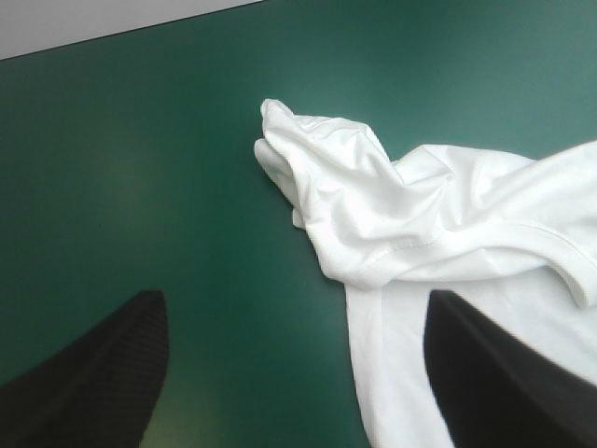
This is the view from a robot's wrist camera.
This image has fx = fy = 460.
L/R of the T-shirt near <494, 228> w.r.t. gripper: right
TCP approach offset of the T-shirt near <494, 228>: 23.9 cm
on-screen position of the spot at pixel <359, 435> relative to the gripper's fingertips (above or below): below
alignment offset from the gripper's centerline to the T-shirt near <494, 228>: 16.2 cm to the right / 8.1 cm down
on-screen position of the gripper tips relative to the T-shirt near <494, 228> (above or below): below
